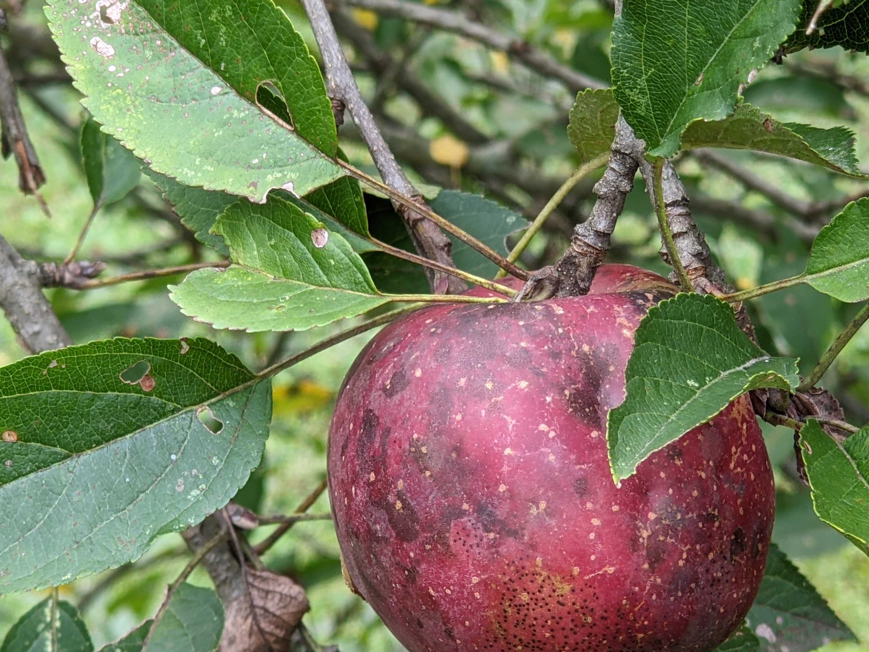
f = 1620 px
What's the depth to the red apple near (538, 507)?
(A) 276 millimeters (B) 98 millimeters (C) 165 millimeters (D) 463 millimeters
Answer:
A
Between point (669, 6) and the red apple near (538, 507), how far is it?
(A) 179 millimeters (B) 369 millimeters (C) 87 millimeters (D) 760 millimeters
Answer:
C
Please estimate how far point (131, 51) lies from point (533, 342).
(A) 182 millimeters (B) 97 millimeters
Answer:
B
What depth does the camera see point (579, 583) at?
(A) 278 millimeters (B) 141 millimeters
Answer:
A
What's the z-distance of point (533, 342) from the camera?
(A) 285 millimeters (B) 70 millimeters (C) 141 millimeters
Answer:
A
